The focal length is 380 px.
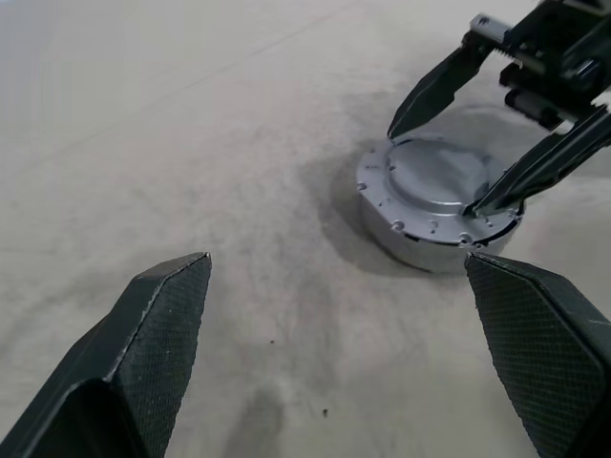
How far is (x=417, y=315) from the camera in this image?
0.20 metres

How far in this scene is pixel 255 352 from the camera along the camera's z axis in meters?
0.18

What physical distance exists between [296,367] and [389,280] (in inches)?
2.79

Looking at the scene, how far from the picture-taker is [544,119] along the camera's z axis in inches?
8.10

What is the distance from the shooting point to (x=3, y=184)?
0.868ft

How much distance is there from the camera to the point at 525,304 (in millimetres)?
76

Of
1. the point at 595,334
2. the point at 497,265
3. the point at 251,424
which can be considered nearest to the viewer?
the point at 595,334

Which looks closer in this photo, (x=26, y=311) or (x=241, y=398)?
(x=241, y=398)

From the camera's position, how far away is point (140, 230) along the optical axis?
236 millimetres

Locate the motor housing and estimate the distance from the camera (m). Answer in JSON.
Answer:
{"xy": [420, 249], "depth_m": 0.195}

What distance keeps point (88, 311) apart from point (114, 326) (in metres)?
0.16

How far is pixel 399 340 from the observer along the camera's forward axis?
0.19 metres

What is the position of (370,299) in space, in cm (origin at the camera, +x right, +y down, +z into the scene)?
(3.5, 3.7, 20.3)

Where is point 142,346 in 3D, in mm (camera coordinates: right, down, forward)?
(-28, 20, 64)

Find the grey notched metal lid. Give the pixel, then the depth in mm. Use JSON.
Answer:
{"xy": [438, 182], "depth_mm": 208}

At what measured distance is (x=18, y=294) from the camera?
207 millimetres

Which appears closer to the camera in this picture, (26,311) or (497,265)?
(497,265)

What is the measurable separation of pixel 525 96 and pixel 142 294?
0.749 feet

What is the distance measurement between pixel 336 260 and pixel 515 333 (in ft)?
0.47
